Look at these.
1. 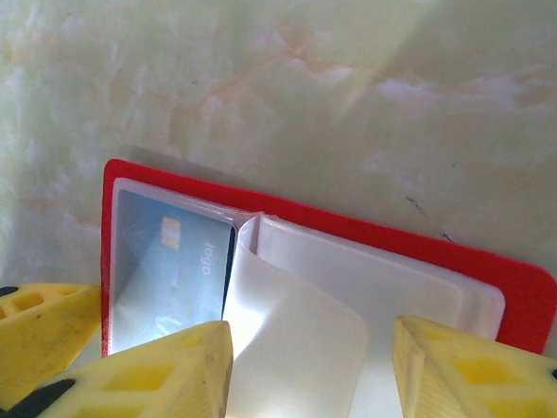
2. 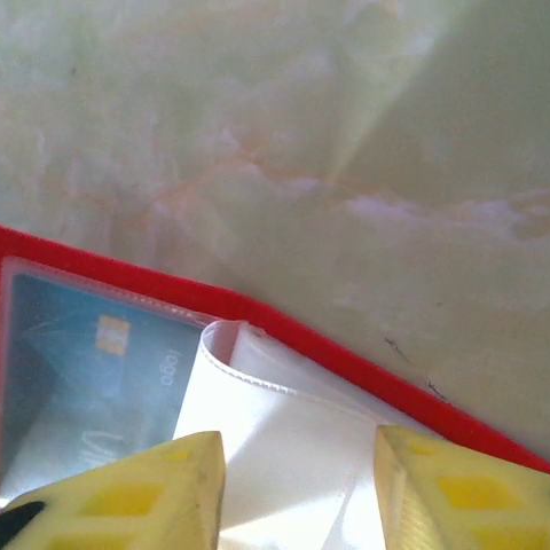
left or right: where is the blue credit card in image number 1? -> Left
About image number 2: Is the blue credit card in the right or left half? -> Left
